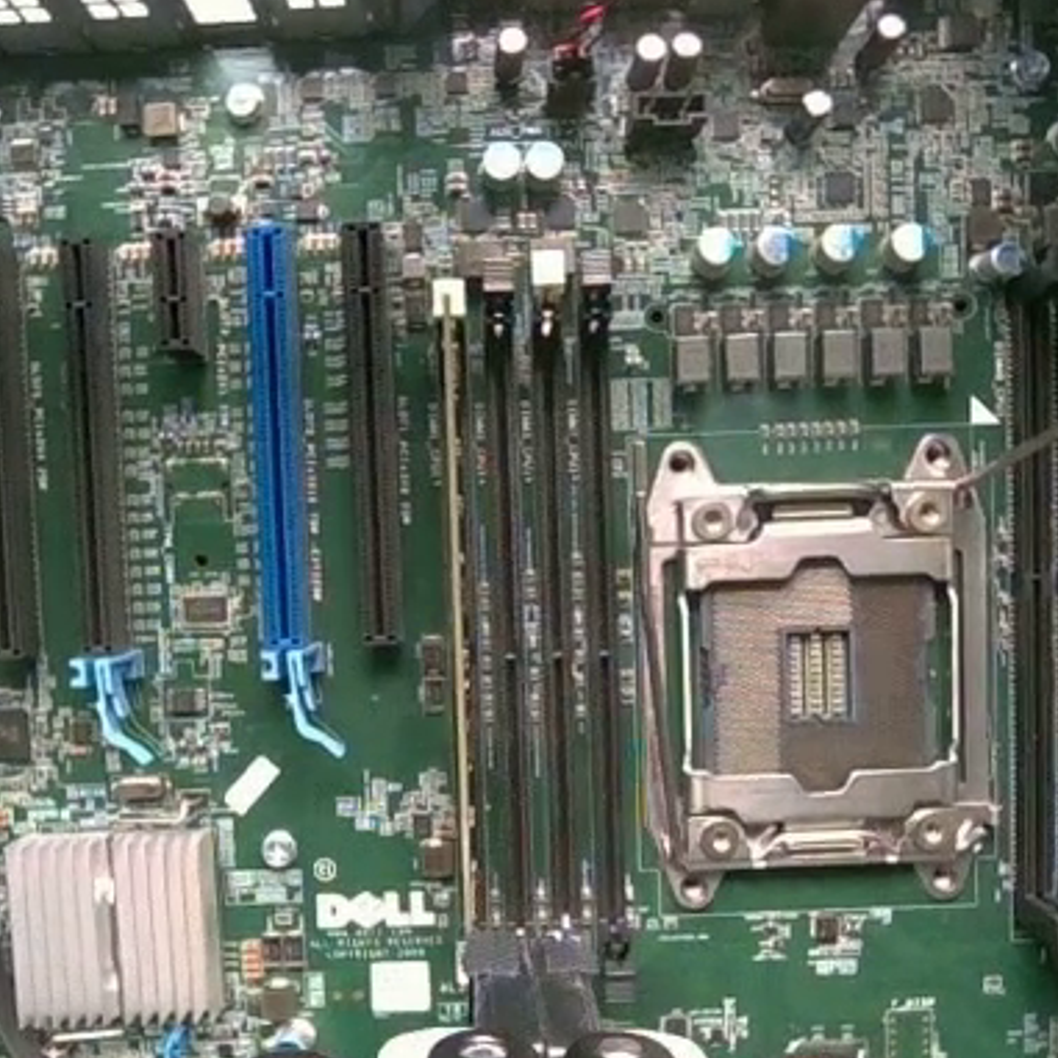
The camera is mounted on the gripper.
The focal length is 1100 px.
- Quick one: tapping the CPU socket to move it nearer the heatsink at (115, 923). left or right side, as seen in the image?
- right
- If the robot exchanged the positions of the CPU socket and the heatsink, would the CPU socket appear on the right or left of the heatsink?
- left
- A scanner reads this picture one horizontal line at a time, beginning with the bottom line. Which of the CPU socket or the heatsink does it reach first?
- the heatsink
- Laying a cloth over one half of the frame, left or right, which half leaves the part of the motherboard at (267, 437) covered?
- left
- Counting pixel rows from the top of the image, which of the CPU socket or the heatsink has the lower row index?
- the CPU socket
